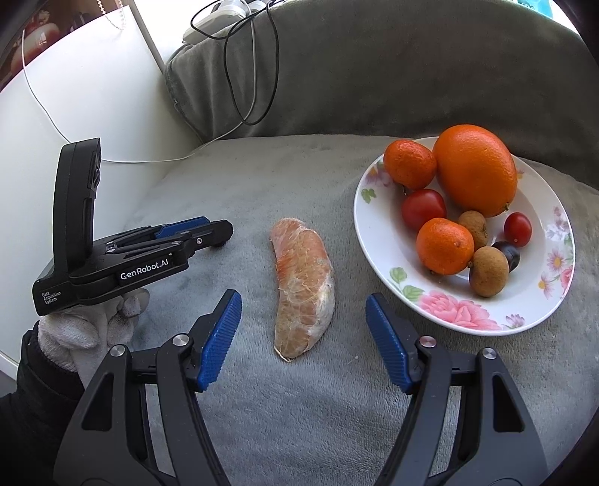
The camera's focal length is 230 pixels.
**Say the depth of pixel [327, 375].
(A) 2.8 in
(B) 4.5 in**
B

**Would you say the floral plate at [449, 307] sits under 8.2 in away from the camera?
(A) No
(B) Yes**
B

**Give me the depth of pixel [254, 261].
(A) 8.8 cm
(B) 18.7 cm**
B

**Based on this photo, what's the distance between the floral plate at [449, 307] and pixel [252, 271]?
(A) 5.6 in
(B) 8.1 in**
A

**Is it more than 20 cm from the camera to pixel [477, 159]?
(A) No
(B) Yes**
A

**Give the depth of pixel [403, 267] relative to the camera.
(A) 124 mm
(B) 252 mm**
A

